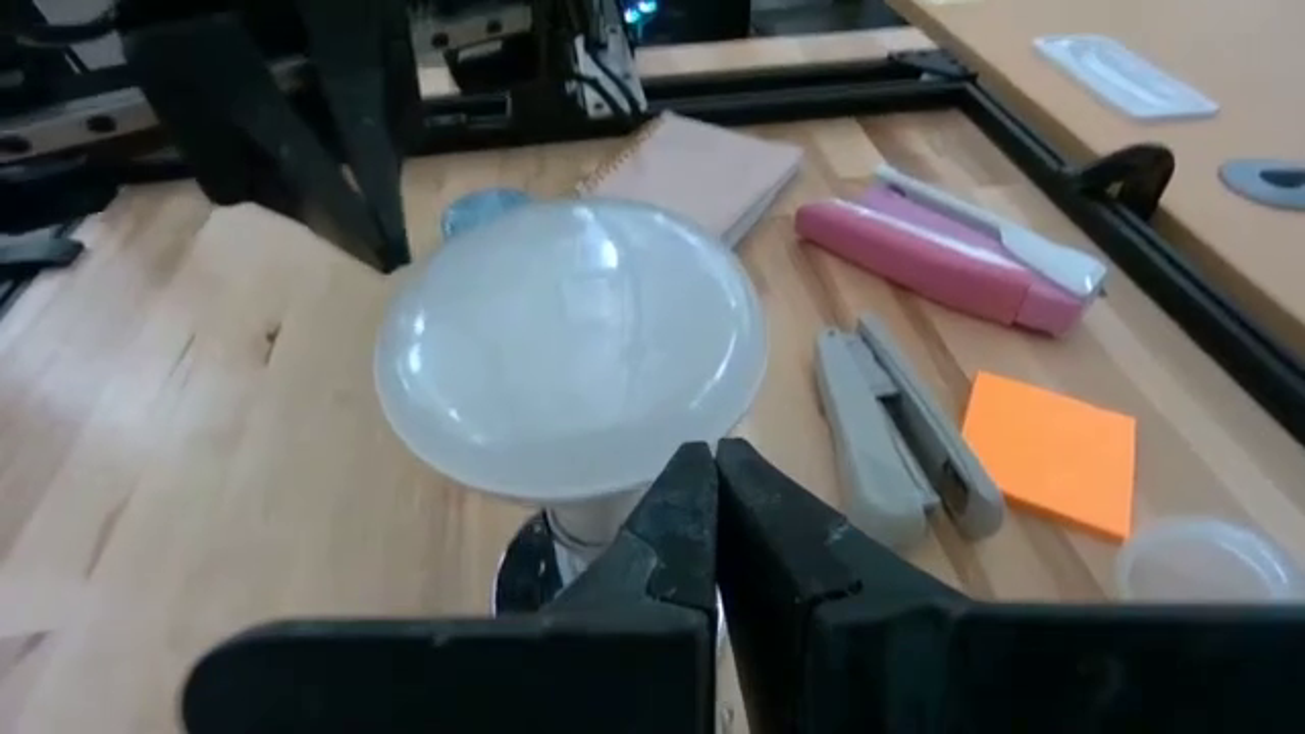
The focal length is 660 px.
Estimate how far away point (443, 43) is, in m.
0.220
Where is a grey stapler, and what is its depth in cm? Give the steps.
Location: (908, 465)
Edges: (843, 475), (938, 412)
Size in pixels = sqrt((938 - 843)^2 + (475 - 412)^2) = 114 px
Actual size ≈ 5.2 cm
Distance from the camera = focal length * actual size / size in pixels = 660 * 5.2 / 114 = 30.1 cm
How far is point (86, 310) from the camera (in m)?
0.416
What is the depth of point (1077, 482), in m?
0.302
